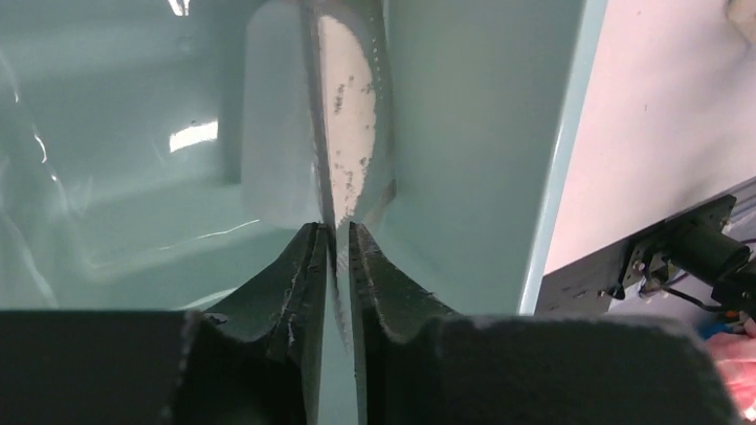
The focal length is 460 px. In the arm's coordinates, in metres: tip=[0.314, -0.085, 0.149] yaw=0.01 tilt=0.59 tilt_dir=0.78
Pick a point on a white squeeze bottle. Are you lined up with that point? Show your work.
White squeeze bottle: pixel (279, 181)
Spot straight below the gripper: (244, 120)
Gap right in the image ≈ 0.012 m
Gap up in the image ≈ -0.032 m
Image right, in the arm's axes = (cos(yaw), sin(yaw)) = (cos(0.01), sin(0.01)) = (1.000, 0.010)
Image up, in the arm's axes = (-sin(yaw), cos(yaw)) = (-0.010, 1.000)
Move = gap right × image right + gap up × image up = 0.012 × (1.000, 0.010) + (-0.032) × (-0.010, 1.000) = (0.012, -0.032) m
New position = tip + move = (0.314, -0.085) + (0.012, -0.032) = (0.326, -0.117) m
Distance to move = √(0.012² + (-0.032)²) = 0.034 m
Lined up (within 0.02 m)? 0.034 ≥ 0.02, so no
